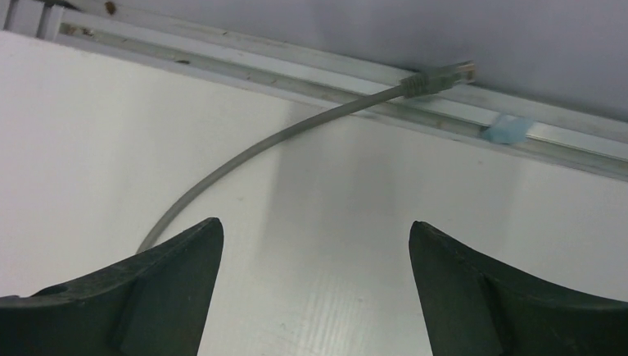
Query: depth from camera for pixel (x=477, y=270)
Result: Approximately 8.7 cm.
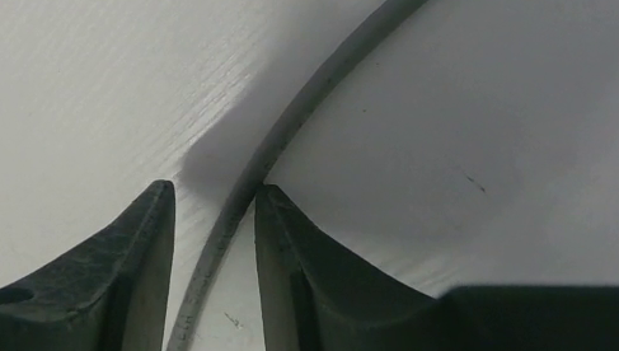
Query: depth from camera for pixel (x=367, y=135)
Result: Approximately 13.9 cm.
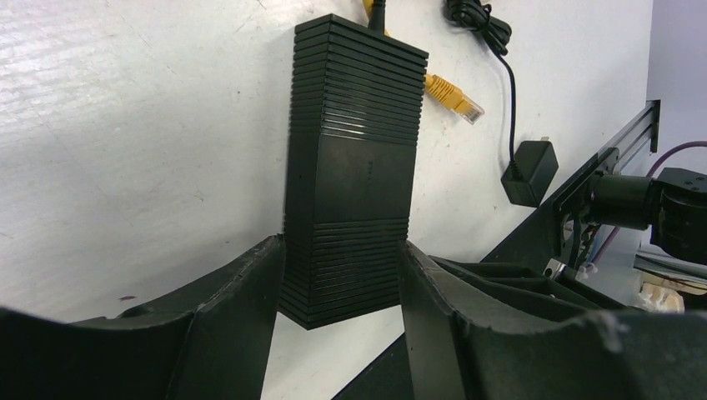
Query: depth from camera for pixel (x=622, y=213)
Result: Approximately 40.8 cm.
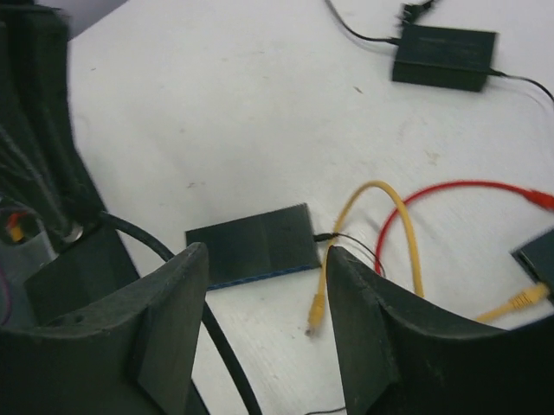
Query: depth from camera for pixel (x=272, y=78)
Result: Approximately 49.7 cm.
